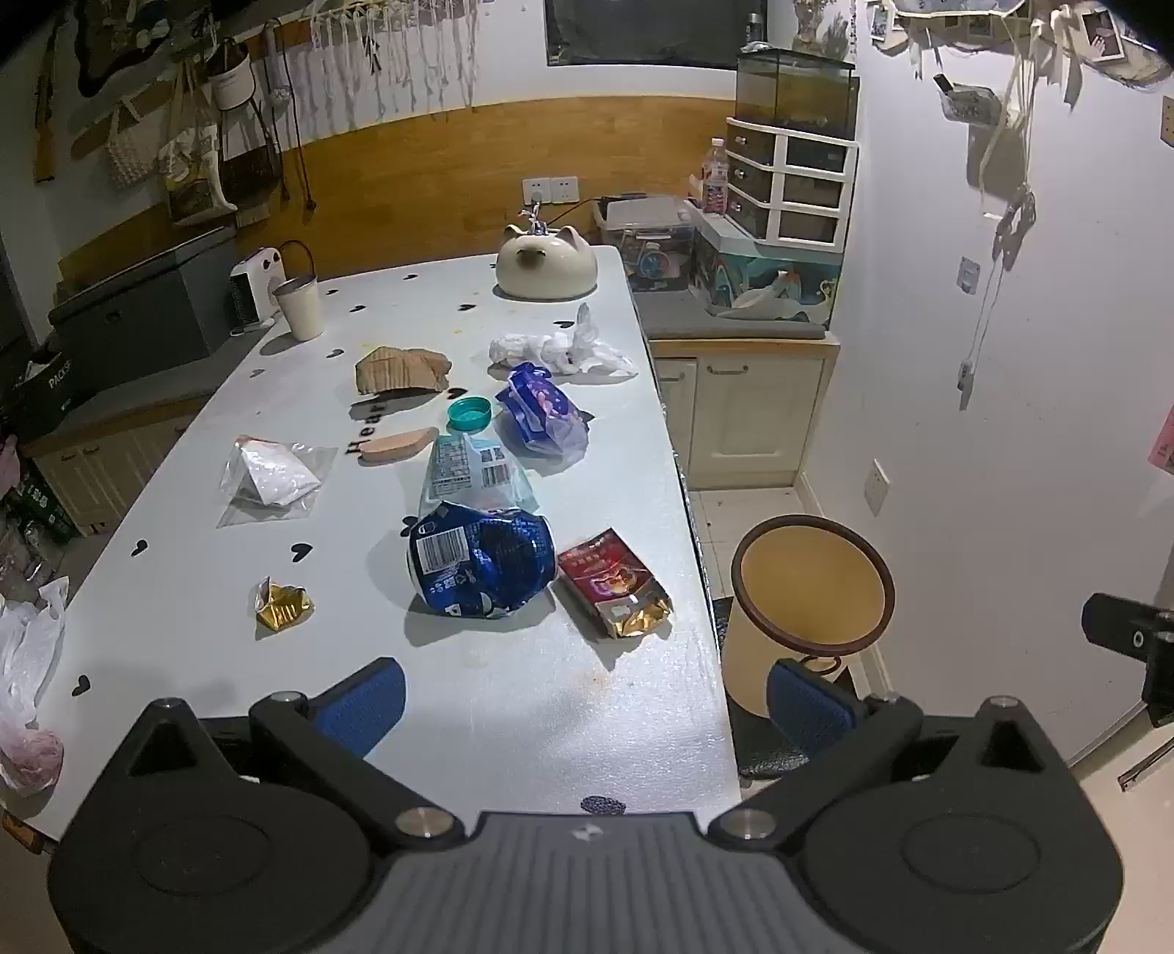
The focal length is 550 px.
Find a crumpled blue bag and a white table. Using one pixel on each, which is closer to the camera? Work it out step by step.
Crumpled blue bag: pixel (542, 410), depth: about 51.9 cm
White table: pixel (183, 455), depth: about 62.2 cm
Comparison: 51.9 < 62.2
Answer: crumpled blue bag
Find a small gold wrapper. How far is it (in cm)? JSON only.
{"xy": [282, 602], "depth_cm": 42.0}
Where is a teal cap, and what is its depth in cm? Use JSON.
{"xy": [469, 413], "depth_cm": 61.4}
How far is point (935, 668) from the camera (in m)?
0.887
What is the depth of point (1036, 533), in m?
0.603
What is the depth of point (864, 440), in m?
1.148
